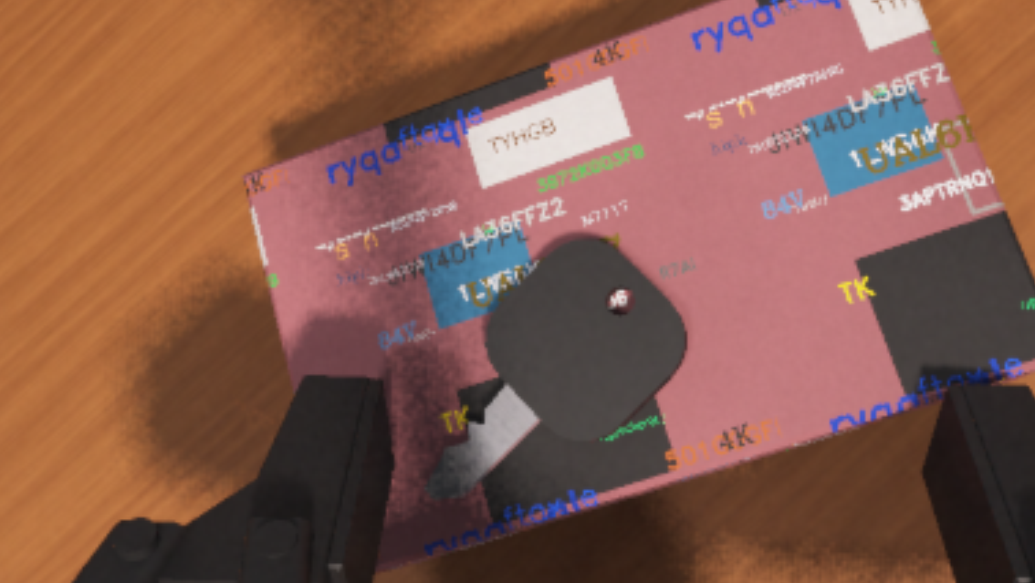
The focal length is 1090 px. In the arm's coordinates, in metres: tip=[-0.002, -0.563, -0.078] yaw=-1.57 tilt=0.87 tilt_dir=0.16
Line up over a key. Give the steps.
Key: at (568, 359)
Spot straight below the gripper: (663, 426)
Gap right in the image ≈ -0.013 m
Gap up in the image ≈ 0.009 m
Image right, in the arm's axes = (cos(yaw), sin(yaw)) = (cos(-1.57), sin(-1.57)) = (0.001, -1.000)
Image up, in the arm's axes = (-sin(yaw), cos(yaw)) = (1.000, 0.001)
Move = gap right · image right + gap up · image up = -0.013 · (0.001, -1.000) + 0.009 · (1.000, 0.001) = (0.009, 0.013) m
Goal = tip + move = (-0.002, -0.563) + (0.009, 0.013) = (0.007, -0.550) m
Distance to move = √(0.009² + 0.013²) = 0.016 m
Lined up before the move (within 0.02 m)? 0.016 < 0.02, so yes
